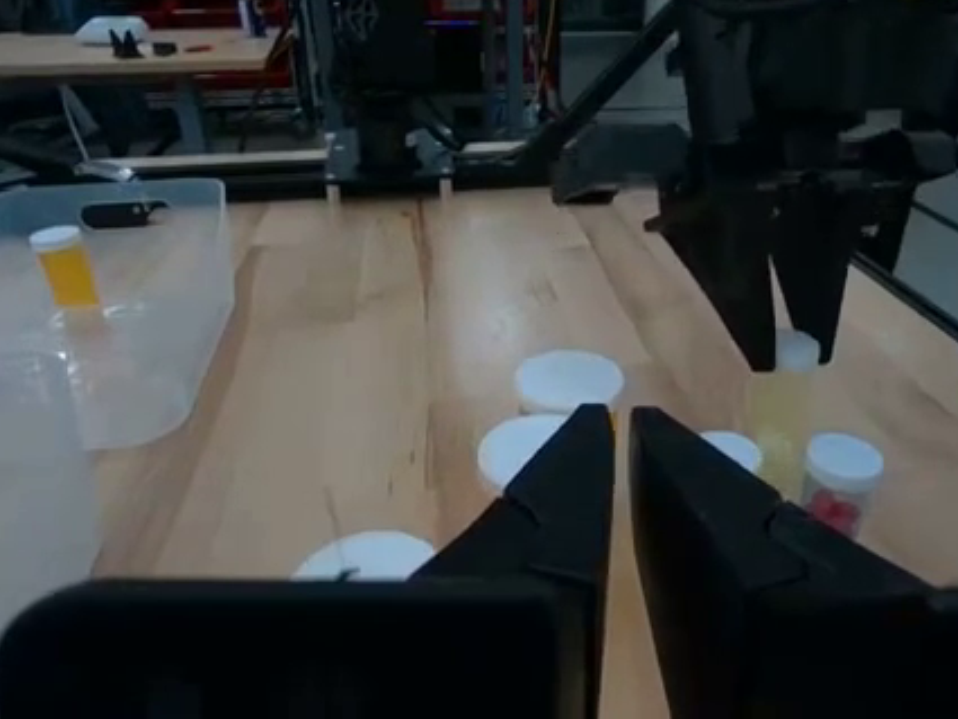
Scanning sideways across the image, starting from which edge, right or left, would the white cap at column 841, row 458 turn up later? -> left
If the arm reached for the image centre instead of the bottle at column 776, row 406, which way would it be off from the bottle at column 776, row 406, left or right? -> left
